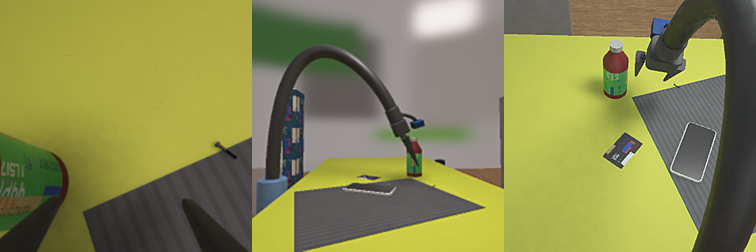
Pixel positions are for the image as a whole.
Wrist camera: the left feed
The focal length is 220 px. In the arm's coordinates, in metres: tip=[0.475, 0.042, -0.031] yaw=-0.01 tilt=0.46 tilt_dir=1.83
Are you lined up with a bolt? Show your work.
Bolt: pixel (225, 150)
Going straight down, the gripper lands at: (131, 198)
Offset right in the image: about 0.078 m
Offset up in the image: about 0.040 m
Image right, in the arm's axes = (cos(yaw), sin(yaw)) = (cos(-0.01), sin(-0.01)) = (1.000, -0.010)
Image up, in the arm's axes = (-sin(yaw), cos(yaw)) = (0.010, 1.000)
Move = offset right * image right + offset up * image up = 0.078 * (1.000, -0.010) + 0.040 * (0.010, 1.000) = (0.078, 0.039) m
Target = tip + move = (0.475, 0.042) + (0.078, 0.039) = (0.553, 0.081) m
Length of the move = sqrt(0.078^2 + 0.039^2) = 0.087 m
Lined up (within 0.02 m)? 0.087 >= 0.02, so no
